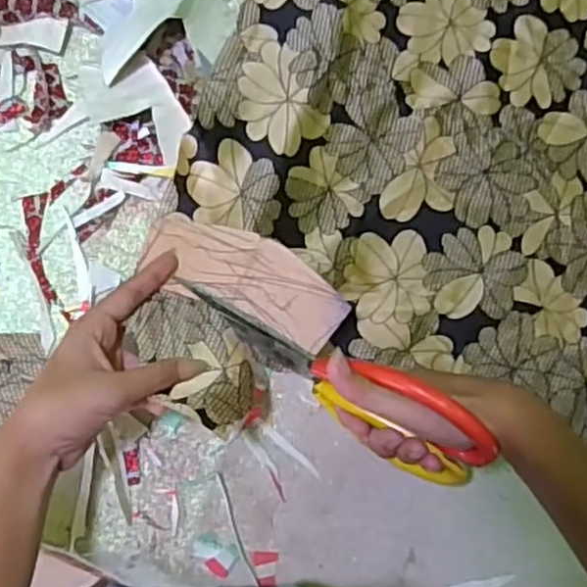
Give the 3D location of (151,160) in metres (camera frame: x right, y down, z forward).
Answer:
(-0.098, -0.092, 0.501)

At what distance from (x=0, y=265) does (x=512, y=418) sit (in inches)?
13.04

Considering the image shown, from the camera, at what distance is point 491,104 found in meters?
0.55

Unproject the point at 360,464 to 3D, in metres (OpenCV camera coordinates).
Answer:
(0.044, 0.114, 0.499)

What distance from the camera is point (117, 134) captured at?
0.50 m

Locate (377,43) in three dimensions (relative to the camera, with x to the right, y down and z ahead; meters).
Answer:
(0.061, -0.183, 0.542)

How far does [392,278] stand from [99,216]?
0.21 metres

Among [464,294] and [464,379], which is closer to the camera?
[464,379]

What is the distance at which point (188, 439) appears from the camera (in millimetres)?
484

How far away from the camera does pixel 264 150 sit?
19.56 inches

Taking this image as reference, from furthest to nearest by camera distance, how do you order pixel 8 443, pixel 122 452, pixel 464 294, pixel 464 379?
pixel 464 294
pixel 122 452
pixel 464 379
pixel 8 443

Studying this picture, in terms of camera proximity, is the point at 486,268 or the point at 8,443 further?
the point at 486,268

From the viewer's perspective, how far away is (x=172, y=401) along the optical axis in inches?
16.17

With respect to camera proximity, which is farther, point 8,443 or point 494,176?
point 494,176

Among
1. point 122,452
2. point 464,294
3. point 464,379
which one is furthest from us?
point 464,294

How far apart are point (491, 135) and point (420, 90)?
0.06 metres

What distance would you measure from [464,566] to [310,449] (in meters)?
0.13

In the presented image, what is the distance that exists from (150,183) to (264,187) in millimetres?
79

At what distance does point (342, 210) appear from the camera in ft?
1.70

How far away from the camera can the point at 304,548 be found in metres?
0.48

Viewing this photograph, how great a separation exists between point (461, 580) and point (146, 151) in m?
0.35

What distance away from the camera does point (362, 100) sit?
1.734 ft

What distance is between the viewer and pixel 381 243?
1.708 feet
